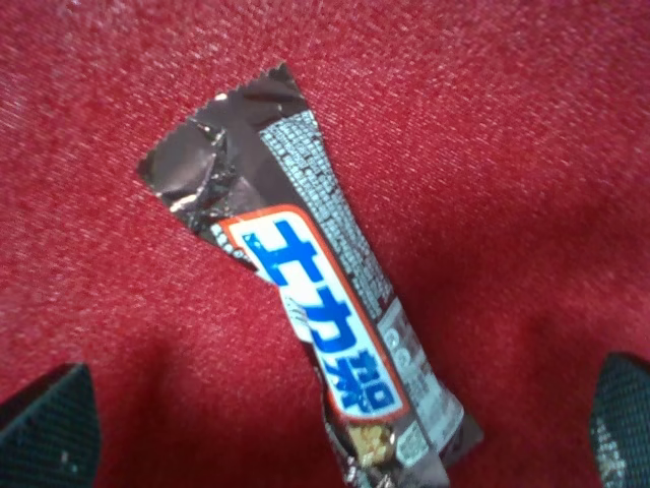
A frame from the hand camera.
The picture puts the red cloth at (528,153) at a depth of 17 cm.
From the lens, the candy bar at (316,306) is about 14 cm away.
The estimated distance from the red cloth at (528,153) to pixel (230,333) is 10 cm.
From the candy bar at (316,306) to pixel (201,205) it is 3 cm.
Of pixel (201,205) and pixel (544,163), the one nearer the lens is pixel (201,205).
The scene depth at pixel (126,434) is 17 cm.
